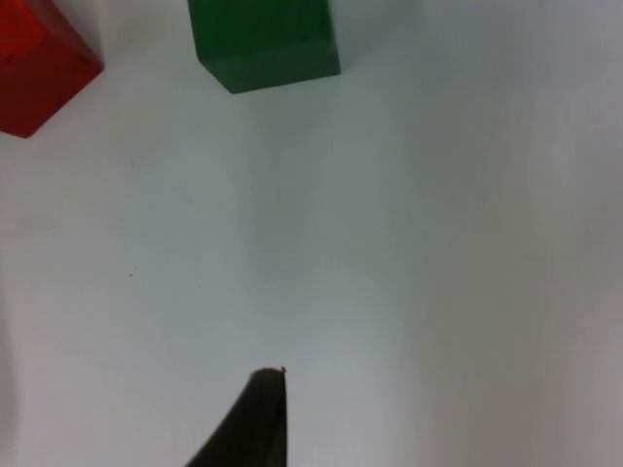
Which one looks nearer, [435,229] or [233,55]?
[233,55]

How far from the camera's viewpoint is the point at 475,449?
0.833 feet

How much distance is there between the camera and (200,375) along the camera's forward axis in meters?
0.266

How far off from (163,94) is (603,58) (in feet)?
0.618

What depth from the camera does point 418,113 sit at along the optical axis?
25.6 cm

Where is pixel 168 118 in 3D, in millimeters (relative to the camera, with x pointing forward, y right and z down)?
(267, -63, -59)

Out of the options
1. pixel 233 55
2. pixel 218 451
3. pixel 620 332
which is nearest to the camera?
pixel 218 451

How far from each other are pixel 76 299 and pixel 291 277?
0.099 m

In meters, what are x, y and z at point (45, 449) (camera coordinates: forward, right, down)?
(0.275, -0.121, 0.091)

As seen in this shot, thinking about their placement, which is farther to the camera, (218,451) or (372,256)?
(372,256)

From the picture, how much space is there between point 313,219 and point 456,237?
0.062 metres

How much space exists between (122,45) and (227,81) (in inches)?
2.44

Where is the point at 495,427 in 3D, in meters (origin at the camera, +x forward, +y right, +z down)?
(0.253, 0.078, 0.075)

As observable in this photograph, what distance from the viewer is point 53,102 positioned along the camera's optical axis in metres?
0.263

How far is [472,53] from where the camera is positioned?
0.831 ft

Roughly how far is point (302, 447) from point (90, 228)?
0.137 meters

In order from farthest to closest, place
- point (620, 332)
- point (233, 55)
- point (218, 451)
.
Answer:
point (620, 332) > point (233, 55) > point (218, 451)

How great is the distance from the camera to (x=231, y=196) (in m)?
0.265

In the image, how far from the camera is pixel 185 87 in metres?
0.266

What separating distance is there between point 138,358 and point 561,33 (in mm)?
230

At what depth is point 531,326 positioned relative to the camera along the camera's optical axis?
0.251 metres

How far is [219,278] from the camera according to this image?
265mm

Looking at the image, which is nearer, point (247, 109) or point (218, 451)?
point (218, 451)
